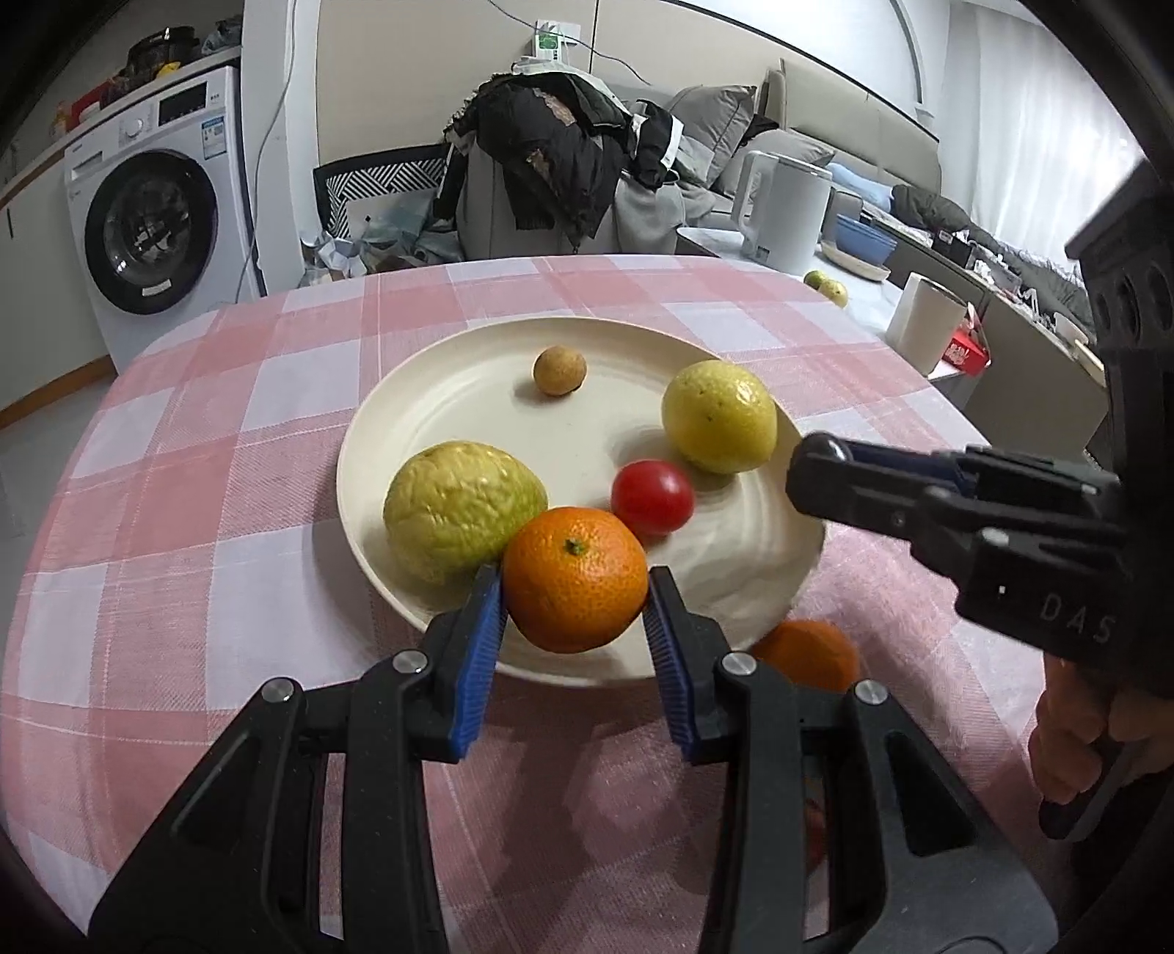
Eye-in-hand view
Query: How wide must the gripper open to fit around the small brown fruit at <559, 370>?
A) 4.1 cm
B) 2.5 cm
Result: B
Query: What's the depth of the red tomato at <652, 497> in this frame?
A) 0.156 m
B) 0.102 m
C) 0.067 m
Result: A
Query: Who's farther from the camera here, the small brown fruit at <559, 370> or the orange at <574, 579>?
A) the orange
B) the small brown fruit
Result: B
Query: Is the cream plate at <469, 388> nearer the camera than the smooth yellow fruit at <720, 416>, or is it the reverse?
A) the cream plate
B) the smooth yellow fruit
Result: B
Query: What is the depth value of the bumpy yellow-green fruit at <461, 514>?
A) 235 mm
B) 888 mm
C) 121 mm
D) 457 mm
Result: C
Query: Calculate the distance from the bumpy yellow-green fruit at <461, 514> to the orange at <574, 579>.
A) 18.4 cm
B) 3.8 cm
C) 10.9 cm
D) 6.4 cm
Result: B
